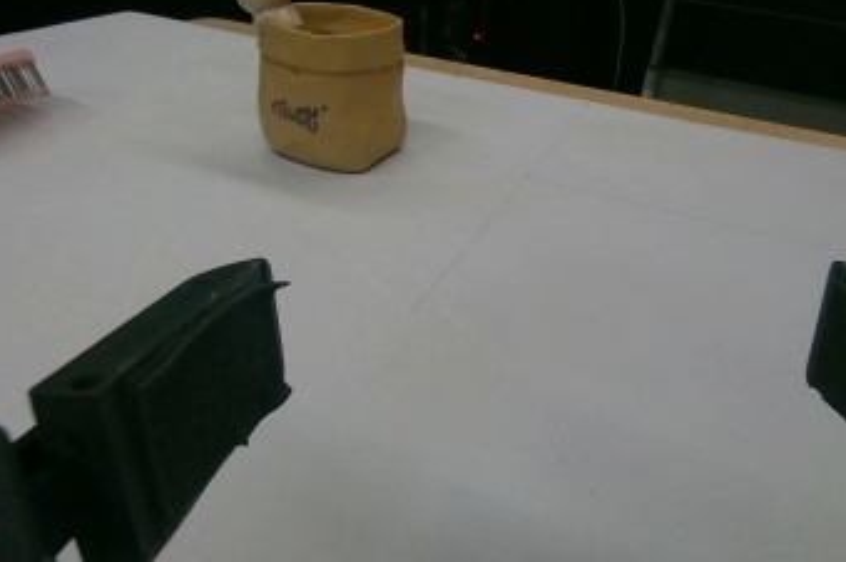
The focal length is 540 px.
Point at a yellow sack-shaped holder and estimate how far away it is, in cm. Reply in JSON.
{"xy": [334, 60], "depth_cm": 27.4}
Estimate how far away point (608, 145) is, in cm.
36.8
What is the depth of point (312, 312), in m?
0.215
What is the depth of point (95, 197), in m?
0.273
